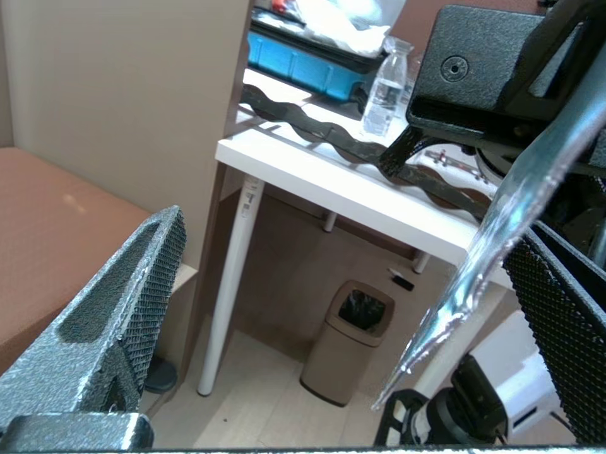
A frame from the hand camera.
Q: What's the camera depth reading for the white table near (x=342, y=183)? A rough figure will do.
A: Somewhere near 677 mm.
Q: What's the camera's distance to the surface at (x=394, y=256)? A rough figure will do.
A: The camera is 1893 mm from the surface at (x=394, y=256).
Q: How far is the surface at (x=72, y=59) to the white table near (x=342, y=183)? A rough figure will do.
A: Approximately 533 mm.
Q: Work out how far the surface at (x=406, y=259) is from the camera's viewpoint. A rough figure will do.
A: Maybe 1903 mm.
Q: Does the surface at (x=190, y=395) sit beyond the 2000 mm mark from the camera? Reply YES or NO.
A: NO.
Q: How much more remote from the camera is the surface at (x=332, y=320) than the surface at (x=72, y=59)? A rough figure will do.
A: About 302 mm further away.
